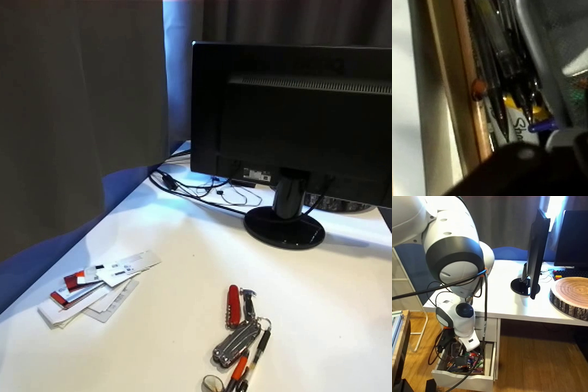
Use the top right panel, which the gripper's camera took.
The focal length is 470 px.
Which is the closer of the two, the spot at (501, 62) or the spot at (393, 57)?
spot at (393, 57)

Estimate the camera's range to the spot at (433, 58). In m, please.
0.262

Work out how far the spot at (393, 57) is from the spot at (427, 168). In m, please.
0.061

The spot at (428, 12): how much farther than the spot at (459, 187), in m?
0.147

